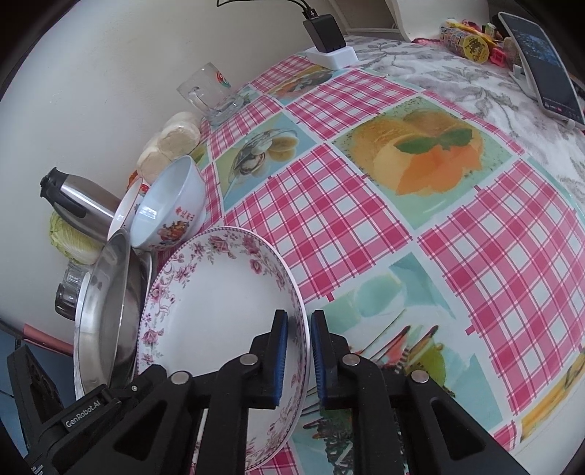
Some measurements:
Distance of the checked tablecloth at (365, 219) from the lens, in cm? 14.1
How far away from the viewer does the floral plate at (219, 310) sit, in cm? 16.4
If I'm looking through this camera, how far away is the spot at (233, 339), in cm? 14.8
